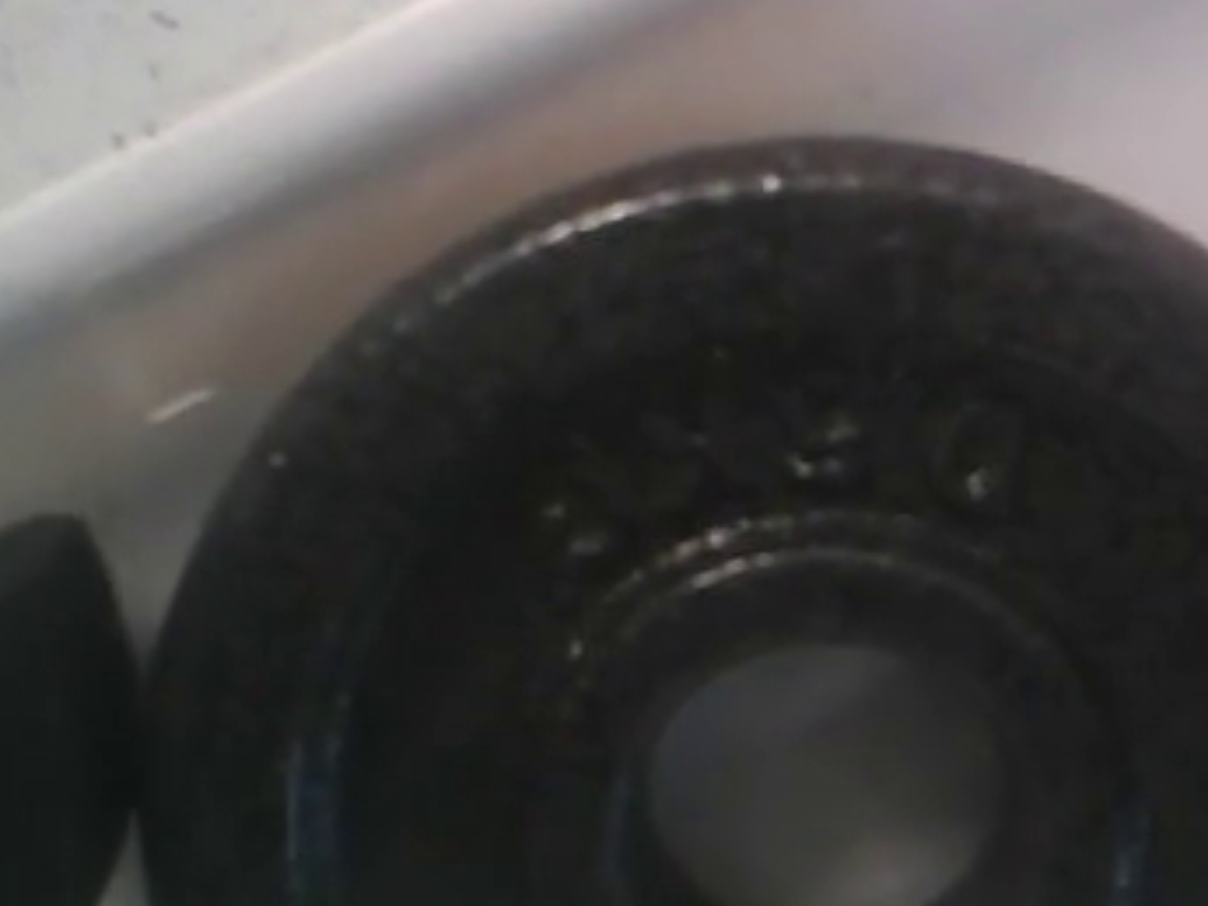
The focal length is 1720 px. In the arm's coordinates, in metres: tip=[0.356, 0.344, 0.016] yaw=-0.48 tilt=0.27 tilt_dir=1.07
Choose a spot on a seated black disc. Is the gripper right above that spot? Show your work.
Seated black disc: pixel (922, 404)
Going straight down, the gripper lands at: (789, 736)
Error right in the image ≈ 0.007 m
Error up in the image ≈ 0.026 m
Image right, in the arm's axes = (cos(yaw), sin(yaw)) = (cos(-0.48), sin(-0.48)) = (0.887, -0.462)
Image up, in the arm's axes = (-sin(yaw), cos(yaw)) = (0.462, 0.887)
Move = error right × image right + error up × image up = 0.007 × (0.887, -0.462) + 0.026 × (0.462, 0.887) = (0.018, 0.020) m
New position = tip + move = (0.356, 0.344) + (0.018, 0.020) = (0.374, 0.364) m
Distance to move = √(0.018² + 0.020²) = 0.027 m
Lined up (within 0.02 m)? 0.027 ≥ 0.02, so no
